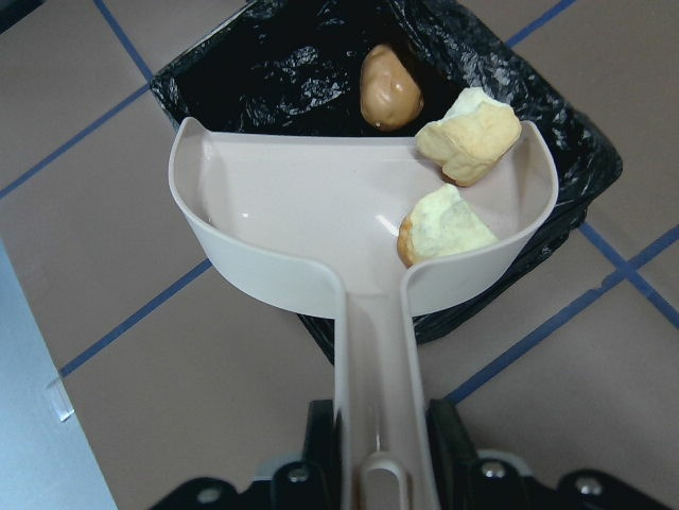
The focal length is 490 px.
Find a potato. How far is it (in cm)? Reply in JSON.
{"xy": [393, 101], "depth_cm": 43.8}
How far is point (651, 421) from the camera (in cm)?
39.4
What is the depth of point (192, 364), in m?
0.495
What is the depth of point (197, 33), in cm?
55.4
